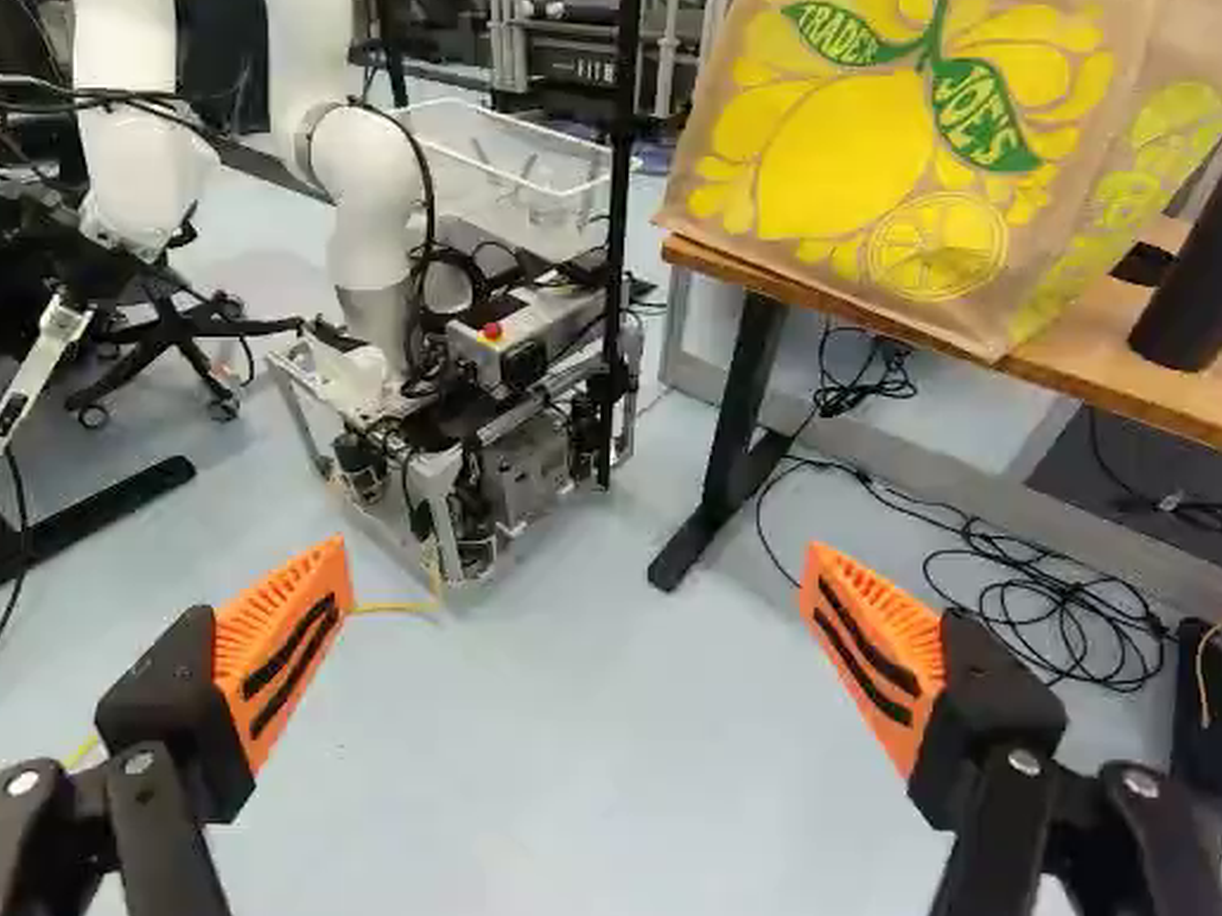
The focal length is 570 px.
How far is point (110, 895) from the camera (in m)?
0.767
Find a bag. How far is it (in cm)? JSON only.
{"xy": [874, 110], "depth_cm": 57.9}
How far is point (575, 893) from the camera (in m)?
0.778
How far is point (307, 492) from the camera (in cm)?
135.2
